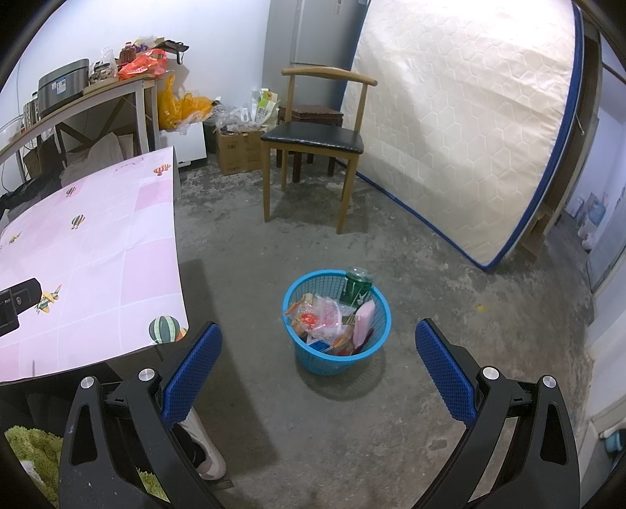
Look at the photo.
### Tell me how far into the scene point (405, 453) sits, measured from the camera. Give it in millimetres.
462 mm, roughly.

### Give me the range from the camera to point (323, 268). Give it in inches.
About 36.8 in.

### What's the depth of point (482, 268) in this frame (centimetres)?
103.6 cm or so.

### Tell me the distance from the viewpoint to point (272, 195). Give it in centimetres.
It's 128.4 cm away.

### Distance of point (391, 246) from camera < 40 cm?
No

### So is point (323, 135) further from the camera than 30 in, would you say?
Yes

